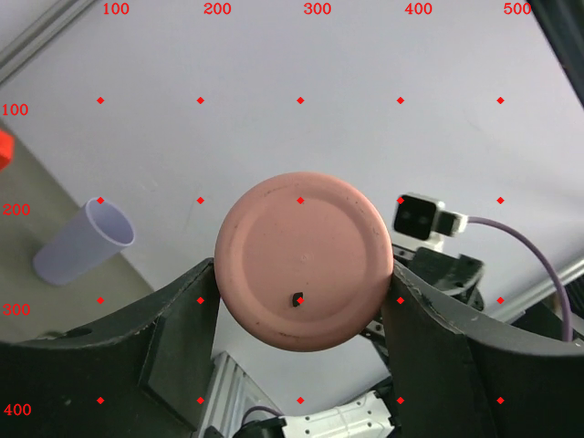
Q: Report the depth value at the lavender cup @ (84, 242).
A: 49.6 centimeters
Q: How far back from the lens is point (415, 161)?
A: 74.1 centimeters
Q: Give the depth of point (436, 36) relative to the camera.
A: 68.6 centimeters
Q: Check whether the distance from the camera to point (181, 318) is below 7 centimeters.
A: no
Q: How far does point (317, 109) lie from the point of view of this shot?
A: 71.2 centimeters
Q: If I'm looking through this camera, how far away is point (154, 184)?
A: 73.8 centimeters
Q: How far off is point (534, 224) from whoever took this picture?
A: 77.9 centimeters
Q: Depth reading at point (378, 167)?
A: 74.2 centimeters
